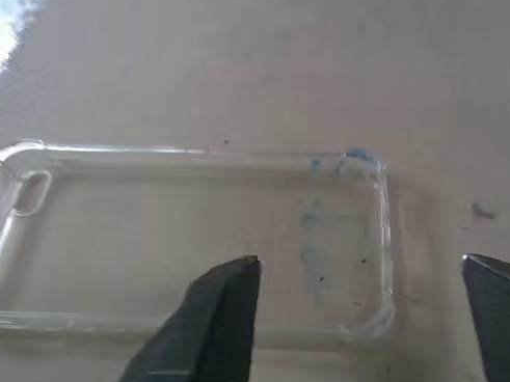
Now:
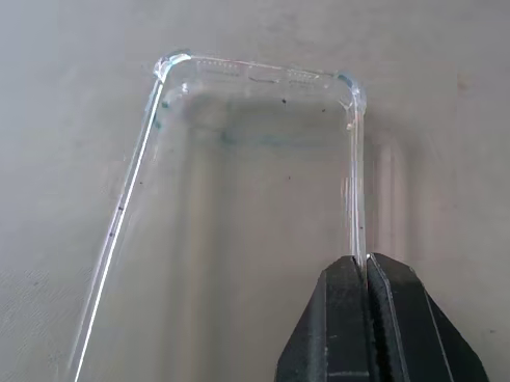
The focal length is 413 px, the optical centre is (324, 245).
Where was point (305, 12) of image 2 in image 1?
out of view
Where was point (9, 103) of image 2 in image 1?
[133, 47]
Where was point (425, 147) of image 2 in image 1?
[434, 38]
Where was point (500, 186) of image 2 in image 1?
[491, 55]
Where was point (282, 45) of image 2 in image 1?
out of view
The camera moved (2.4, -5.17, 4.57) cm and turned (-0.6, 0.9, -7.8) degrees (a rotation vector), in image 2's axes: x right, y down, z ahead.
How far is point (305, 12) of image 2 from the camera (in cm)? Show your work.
In image 1: out of view, so can't triangulate
Depth by eye ≈ 14.8 cm
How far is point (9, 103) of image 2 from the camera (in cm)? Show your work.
In image 1: (133, 47)
Lens distortion: too large to triangulate
Depth by eye ≈ 12.0 cm
